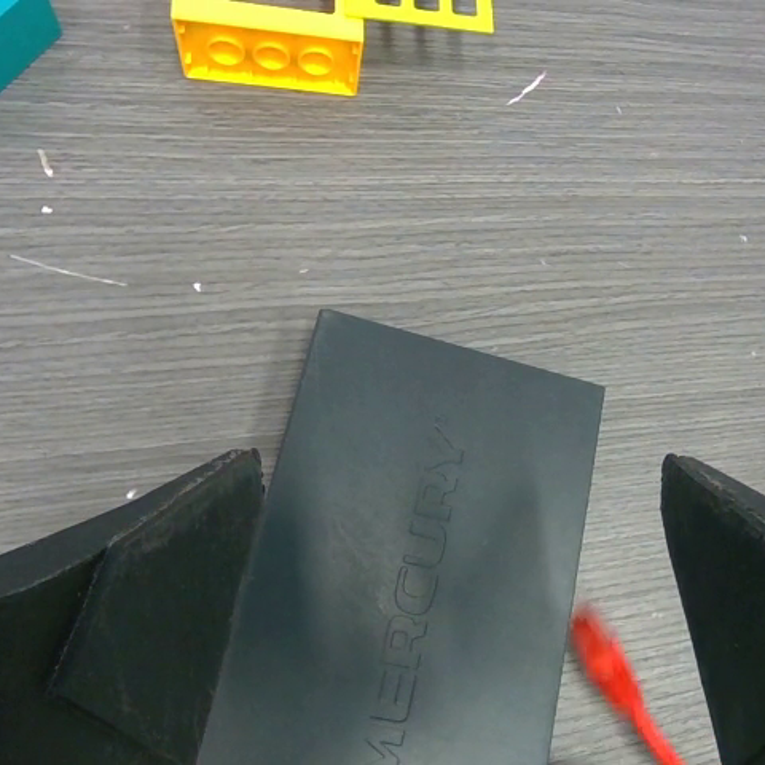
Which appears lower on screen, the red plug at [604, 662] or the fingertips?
the red plug at [604, 662]
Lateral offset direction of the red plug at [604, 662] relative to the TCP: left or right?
right
